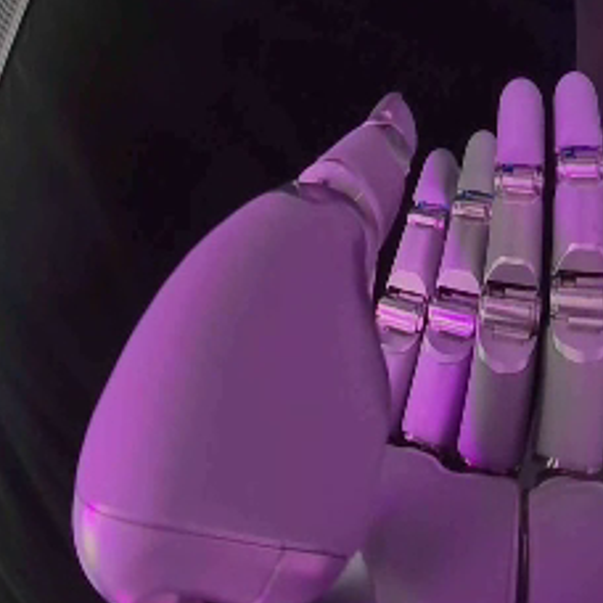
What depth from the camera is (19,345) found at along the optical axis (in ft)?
2.575

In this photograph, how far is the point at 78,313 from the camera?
723mm

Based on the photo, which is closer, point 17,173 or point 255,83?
point 255,83

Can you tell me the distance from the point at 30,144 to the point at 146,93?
0.455 m

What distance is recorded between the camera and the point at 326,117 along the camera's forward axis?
565 millimetres

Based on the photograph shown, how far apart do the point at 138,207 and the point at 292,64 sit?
1.244ft

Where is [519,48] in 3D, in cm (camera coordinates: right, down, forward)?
(36.6, -33.0, 46.4)

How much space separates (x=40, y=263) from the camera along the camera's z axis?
2.520 ft

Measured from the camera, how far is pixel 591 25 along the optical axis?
7.83 inches

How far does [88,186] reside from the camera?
2.383 feet

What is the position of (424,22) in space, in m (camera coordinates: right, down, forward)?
(0.210, -0.381, 0.512)

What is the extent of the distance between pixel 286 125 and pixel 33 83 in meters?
0.877

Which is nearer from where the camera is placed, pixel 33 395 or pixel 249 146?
pixel 249 146

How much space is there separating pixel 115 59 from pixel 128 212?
0.331m

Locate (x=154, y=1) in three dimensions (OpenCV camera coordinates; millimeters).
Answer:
(-366, -558, 692)

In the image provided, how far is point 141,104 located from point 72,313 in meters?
0.403

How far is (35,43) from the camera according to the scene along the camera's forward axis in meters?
0.847

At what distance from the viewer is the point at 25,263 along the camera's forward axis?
79.0cm

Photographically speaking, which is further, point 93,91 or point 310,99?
point 93,91

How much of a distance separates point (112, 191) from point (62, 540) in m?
0.685

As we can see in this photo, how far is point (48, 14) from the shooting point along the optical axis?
0.837 meters
